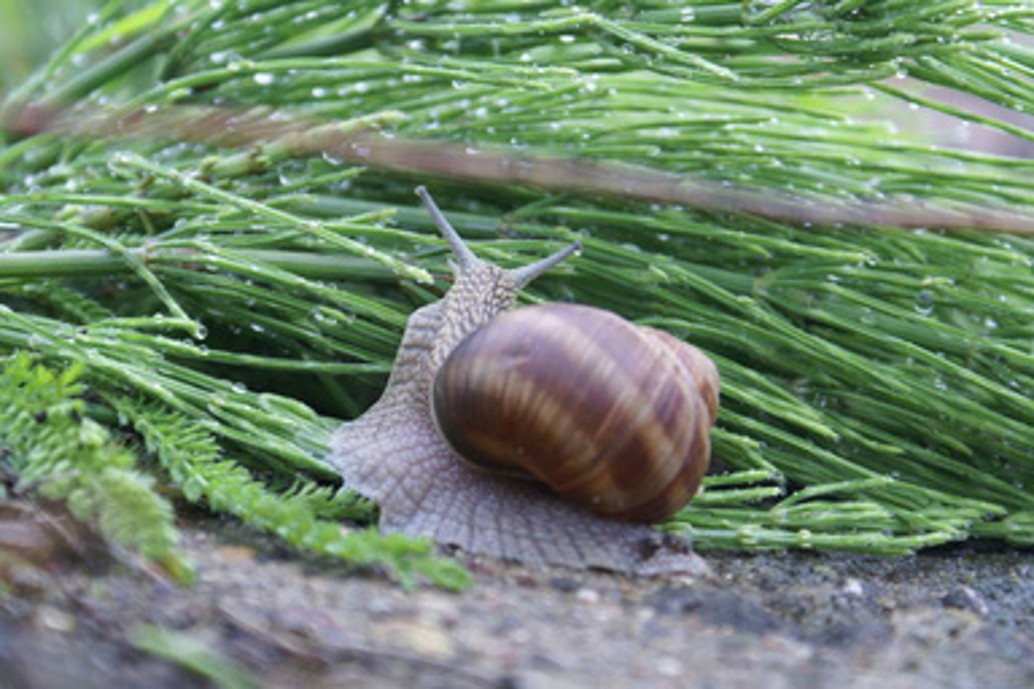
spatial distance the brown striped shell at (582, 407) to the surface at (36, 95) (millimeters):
144
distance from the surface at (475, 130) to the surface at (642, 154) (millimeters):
28
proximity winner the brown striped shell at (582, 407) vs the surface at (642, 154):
brown striped shell at (582, 407)
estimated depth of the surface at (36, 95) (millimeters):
349
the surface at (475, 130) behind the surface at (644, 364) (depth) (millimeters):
49
